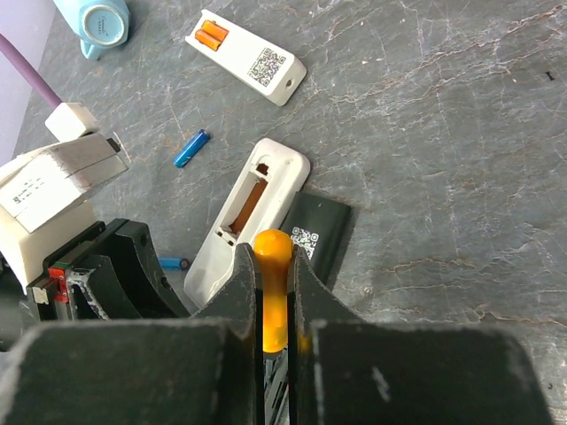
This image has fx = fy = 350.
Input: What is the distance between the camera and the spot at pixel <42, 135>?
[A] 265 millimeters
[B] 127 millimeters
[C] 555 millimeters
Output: C
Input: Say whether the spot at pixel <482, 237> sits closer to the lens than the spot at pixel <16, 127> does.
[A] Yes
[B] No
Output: A
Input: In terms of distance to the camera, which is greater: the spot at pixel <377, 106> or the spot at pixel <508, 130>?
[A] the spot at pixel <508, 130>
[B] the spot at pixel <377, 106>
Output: B
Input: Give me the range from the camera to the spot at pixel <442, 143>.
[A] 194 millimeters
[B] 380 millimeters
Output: A
